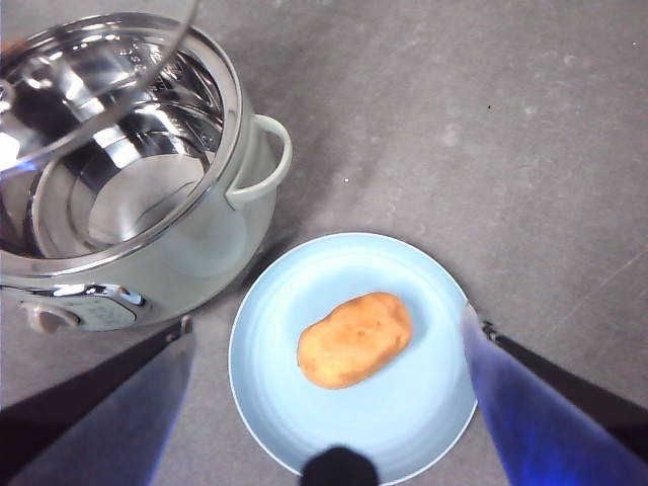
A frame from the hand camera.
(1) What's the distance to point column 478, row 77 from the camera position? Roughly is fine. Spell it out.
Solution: Fifty centimetres.
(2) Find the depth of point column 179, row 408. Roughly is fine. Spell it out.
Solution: Eleven centimetres.
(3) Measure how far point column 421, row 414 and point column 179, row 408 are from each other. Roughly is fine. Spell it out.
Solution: Twenty-eight centimetres.
